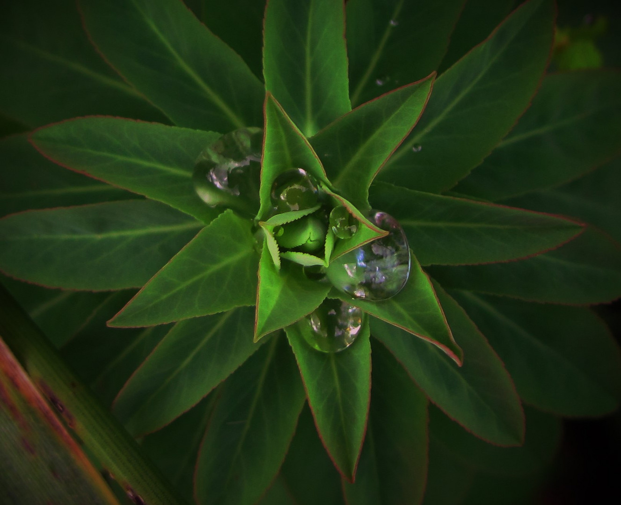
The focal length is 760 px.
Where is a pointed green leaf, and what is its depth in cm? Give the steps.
Pixel: (469, 227)
Edges: (374, 205), (575, 234)
Apparent size = sqrt((575 - 374)^2 + (234 - 205)^2) = 203 px
Actual size: about 1.7 cm
Distance = focal length * actual size / apparent size = 760 * 1.7 / 203 = 6.4 cm
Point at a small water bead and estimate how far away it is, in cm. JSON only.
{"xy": [374, 263], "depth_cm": 6.0}
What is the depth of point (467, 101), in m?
0.071
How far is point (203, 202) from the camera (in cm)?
6.7
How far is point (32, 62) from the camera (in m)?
0.080
